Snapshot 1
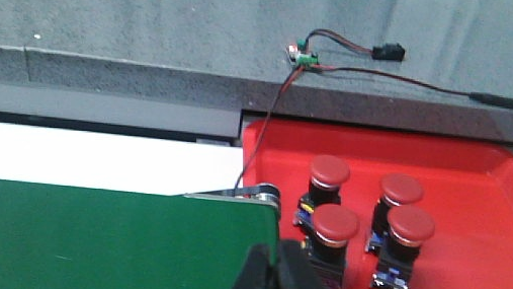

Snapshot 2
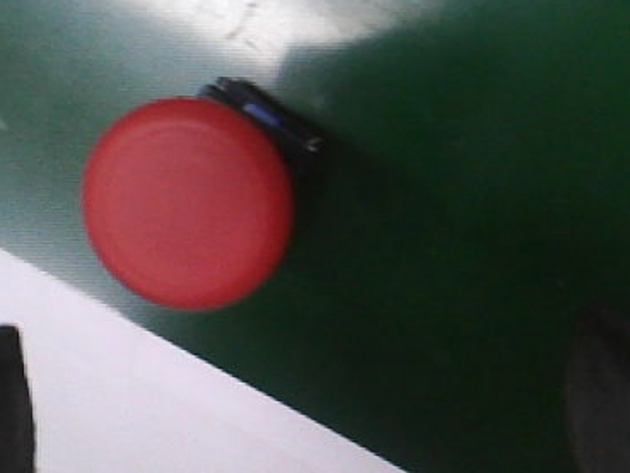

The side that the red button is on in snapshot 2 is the left.
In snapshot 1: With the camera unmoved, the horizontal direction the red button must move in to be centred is left.
